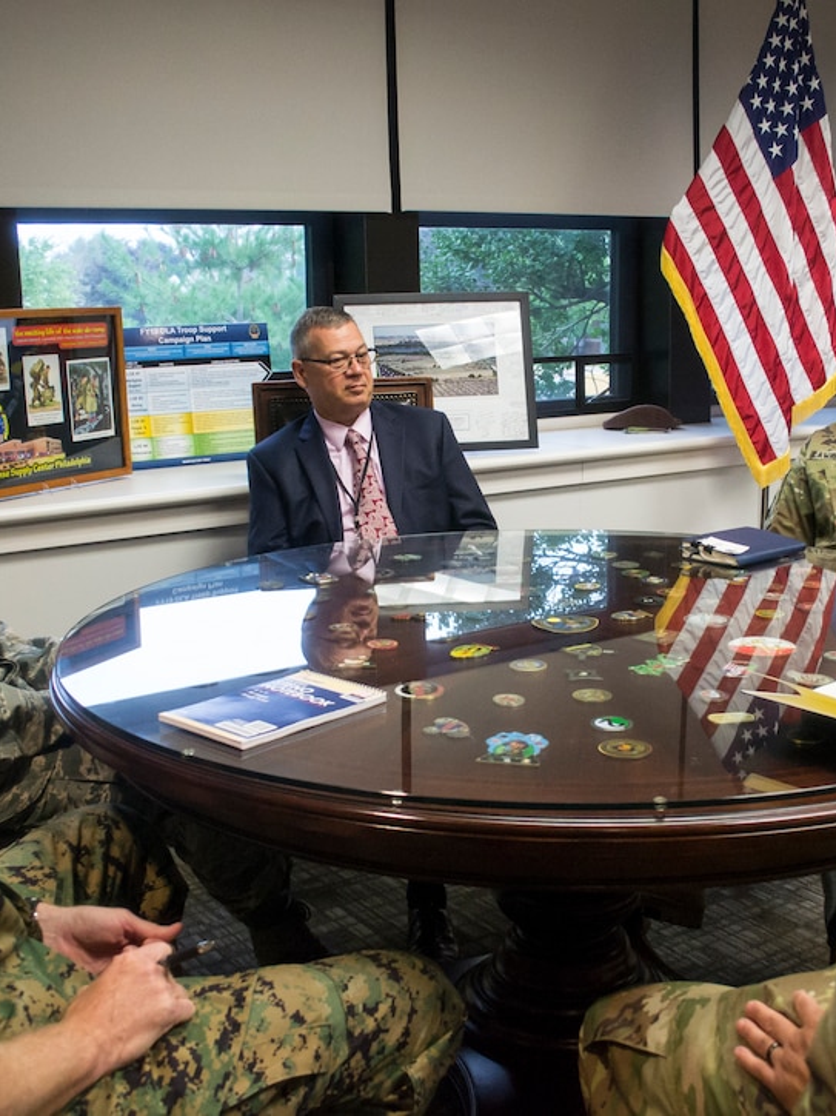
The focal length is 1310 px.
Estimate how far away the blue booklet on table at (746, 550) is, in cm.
263.7
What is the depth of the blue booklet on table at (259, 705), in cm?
166.7
